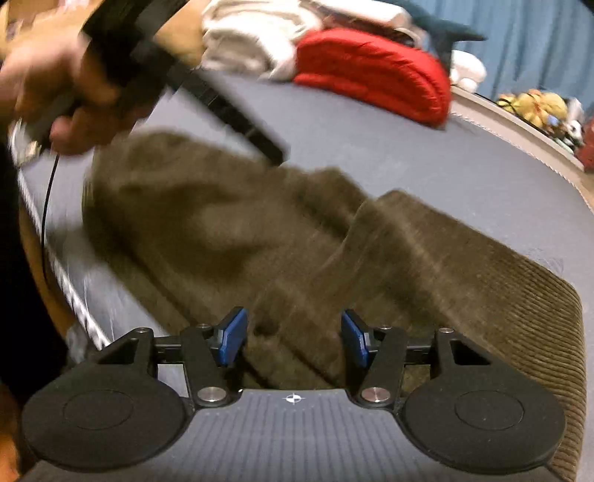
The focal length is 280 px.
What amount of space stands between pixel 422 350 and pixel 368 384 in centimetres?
3.5

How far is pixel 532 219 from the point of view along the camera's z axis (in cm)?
48.9

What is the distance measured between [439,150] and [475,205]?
0.27 meters

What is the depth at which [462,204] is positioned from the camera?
0.46 meters

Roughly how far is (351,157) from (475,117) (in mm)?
1108

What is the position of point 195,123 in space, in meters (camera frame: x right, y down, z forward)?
(-0.234, -0.293, 0.561)

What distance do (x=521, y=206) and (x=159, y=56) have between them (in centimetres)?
76.1

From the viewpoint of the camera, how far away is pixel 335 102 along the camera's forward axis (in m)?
0.85

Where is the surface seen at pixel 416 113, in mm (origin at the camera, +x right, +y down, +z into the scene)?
(411, -477, 814)

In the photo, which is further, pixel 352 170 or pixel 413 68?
pixel 413 68

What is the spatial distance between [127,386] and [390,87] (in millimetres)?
1029

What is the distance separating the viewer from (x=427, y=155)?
0.62 meters

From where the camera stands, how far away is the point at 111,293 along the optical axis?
0.23 m

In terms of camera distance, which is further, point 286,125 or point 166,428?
point 286,125

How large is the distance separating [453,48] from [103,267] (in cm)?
124.0

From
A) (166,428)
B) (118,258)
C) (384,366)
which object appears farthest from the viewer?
(118,258)

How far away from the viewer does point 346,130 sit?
0.64m

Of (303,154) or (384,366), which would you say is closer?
(384,366)

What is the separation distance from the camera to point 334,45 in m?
0.80

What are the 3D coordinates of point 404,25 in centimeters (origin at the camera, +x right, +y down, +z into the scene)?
(42.1, -88.9, 76.6)

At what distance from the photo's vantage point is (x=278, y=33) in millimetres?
892

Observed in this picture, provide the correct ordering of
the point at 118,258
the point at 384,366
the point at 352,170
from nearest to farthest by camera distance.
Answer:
the point at 384,366 → the point at 118,258 → the point at 352,170

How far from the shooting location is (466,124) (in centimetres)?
104.1
